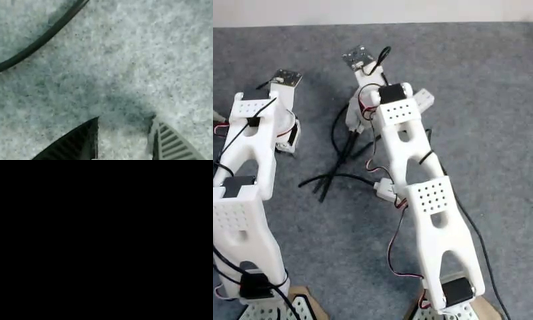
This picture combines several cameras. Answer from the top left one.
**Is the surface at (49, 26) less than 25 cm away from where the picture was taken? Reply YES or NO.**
YES

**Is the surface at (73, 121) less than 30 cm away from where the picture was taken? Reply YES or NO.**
YES

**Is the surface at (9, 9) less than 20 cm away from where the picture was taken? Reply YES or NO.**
YES

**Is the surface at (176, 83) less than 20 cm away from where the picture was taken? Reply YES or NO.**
YES

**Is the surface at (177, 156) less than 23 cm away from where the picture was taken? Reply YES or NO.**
YES

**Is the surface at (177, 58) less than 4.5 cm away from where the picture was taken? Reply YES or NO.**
NO

